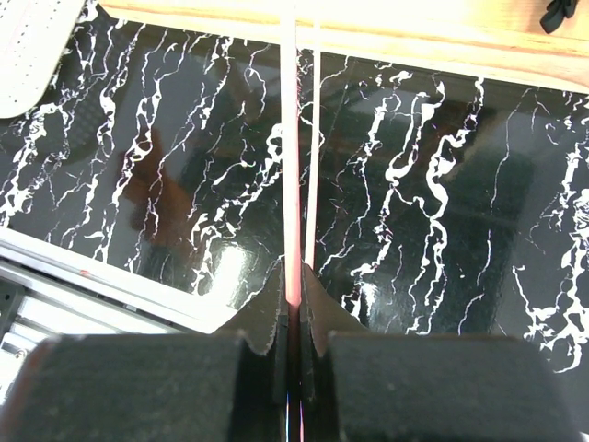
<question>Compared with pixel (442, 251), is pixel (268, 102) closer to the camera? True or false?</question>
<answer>False.</answer>
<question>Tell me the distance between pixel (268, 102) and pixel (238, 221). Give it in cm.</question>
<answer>13.7 cm.</answer>
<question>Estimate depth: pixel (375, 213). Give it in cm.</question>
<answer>36.0 cm.</answer>
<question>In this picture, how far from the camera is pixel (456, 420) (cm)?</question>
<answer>2.9 cm.</answer>
